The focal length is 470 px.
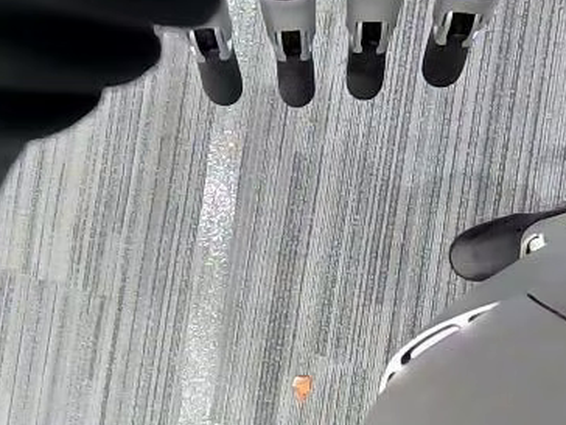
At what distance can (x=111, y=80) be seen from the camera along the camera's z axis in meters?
0.074

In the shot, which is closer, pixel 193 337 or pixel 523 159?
pixel 523 159

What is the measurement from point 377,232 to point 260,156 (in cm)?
18.4

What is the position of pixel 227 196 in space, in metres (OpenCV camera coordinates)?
(-0.077, -0.022, 0.649)

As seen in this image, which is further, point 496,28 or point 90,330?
point 90,330

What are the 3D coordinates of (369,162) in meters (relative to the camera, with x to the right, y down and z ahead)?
(0.108, -0.063, 0.587)

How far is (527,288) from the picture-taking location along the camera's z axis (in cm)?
16.2

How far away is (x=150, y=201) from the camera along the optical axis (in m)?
0.689

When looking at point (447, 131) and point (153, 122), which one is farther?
point (153, 122)

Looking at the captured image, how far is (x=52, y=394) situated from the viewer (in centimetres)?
75.1

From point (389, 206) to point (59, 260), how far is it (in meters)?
0.514

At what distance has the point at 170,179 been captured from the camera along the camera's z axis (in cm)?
67.8

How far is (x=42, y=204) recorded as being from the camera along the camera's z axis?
0.755 meters

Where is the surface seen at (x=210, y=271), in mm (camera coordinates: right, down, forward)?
(-101, 81, 660)

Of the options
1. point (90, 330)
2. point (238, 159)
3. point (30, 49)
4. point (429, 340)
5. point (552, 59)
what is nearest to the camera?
point (30, 49)

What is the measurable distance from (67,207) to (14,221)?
0.369 ft

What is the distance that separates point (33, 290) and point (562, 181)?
76.4 cm

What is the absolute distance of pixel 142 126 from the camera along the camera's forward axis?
27.22 inches

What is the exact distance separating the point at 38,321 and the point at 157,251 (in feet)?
0.812

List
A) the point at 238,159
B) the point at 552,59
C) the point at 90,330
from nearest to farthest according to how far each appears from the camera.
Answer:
the point at 552,59, the point at 238,159, the point at 90,330

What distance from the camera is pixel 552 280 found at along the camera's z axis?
16.1cm

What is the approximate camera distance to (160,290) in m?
0.686

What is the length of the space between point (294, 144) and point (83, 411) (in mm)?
513
